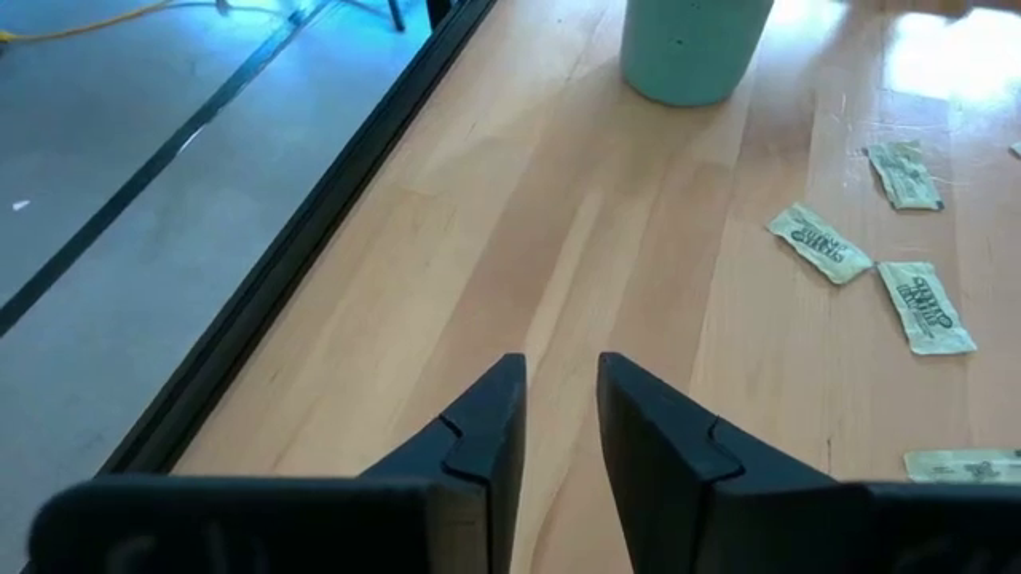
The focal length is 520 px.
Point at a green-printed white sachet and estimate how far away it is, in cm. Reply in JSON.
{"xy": [800, 225], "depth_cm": 33.7}
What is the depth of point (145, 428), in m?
0.27
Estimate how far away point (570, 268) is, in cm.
32.6
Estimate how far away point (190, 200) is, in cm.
155.4
